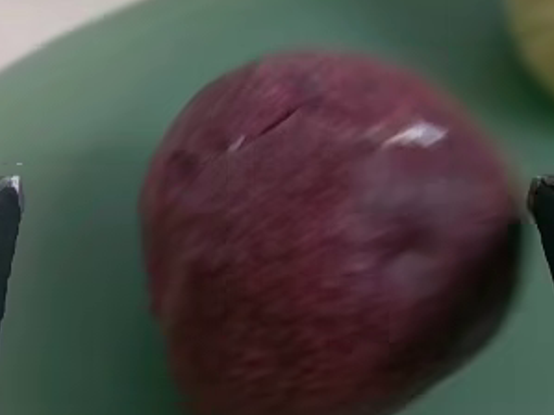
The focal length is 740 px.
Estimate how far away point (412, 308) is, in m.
0.09
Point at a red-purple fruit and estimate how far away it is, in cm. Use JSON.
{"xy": [332, 236], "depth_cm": 8.8}
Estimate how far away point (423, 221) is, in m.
0.09
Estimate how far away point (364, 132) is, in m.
0.09
